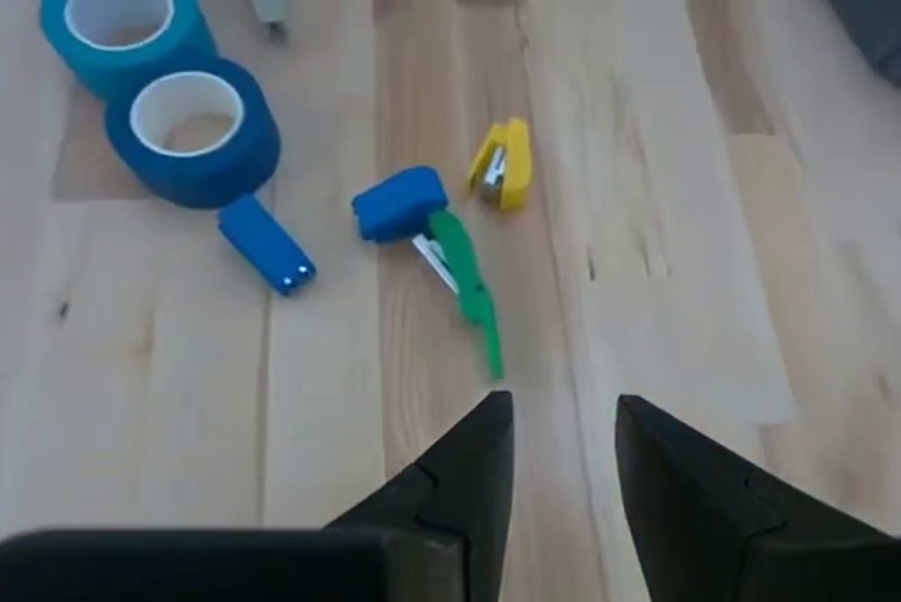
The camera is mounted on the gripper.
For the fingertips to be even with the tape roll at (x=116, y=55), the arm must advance 0.166 meters.
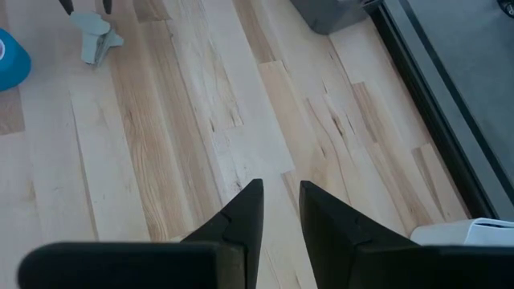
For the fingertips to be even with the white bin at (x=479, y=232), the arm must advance 0.145 meters.
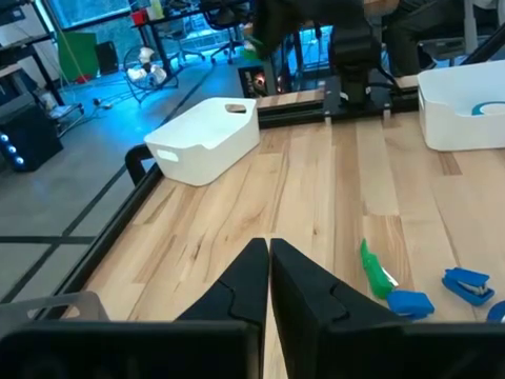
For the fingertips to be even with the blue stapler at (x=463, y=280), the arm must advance 0.166 meters.
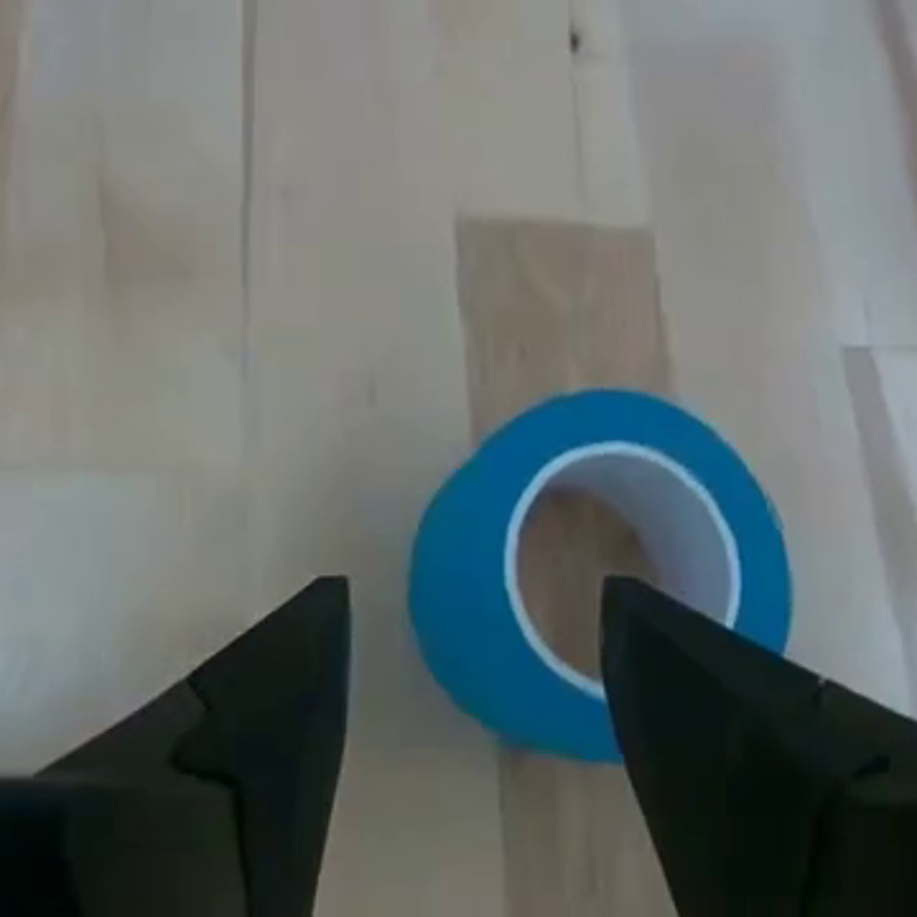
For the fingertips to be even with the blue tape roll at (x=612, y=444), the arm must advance 0.038 meters.
